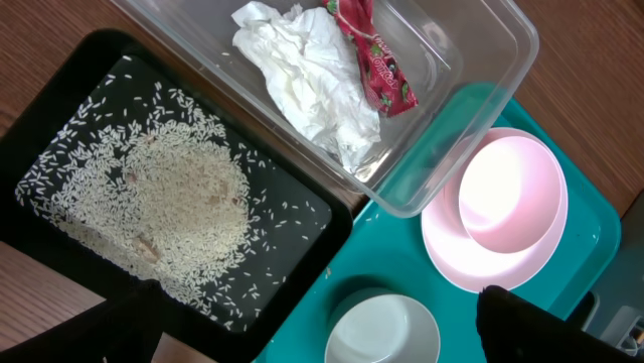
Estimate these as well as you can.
- nearest pick (point x=527, y=312, point x=229, y=182): point x=527, y=312
- point x=165, y=295 → point x=193, y=95 length: 7.7 inches
- point x=165, y=295 depth (from camera): 12.5 inches
- point x=202, y=200 distance from lens: 12.3 inches
- point x=604, y=305 camera depth: 15.4 inches
